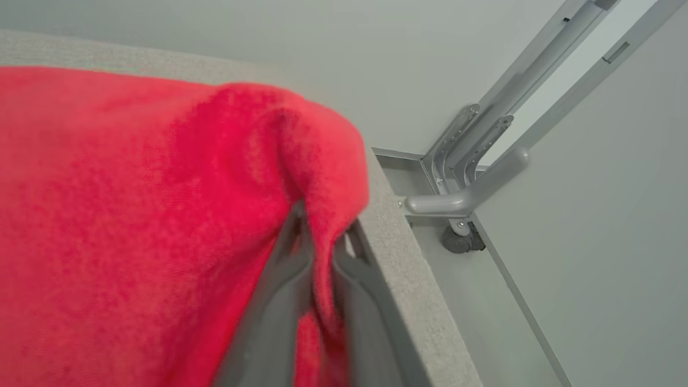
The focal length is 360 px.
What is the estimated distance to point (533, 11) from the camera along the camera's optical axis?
621 millimetres

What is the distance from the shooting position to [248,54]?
556mm

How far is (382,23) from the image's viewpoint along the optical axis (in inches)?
22.45

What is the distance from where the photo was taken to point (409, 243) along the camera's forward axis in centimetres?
28.8

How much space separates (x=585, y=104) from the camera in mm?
572

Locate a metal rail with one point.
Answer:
(518,100)

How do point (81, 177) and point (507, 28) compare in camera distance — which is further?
point (507, 28)

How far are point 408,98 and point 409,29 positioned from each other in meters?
0.148

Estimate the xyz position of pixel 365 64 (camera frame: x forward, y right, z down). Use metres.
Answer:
(0.623, 0.037, -0.224)

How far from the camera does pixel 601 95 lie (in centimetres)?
55.1

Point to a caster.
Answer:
(459, 240)

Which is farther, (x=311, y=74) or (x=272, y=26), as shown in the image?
(x=311, y=74)

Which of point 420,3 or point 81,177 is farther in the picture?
point 420,3

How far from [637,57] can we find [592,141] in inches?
5.03

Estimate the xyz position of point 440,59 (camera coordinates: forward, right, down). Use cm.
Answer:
(65.5, 17.4, -24.2)

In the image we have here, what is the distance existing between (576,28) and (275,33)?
1.631 feet

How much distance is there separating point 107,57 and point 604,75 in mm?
639

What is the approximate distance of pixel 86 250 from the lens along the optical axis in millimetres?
140

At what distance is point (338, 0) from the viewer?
0.528m
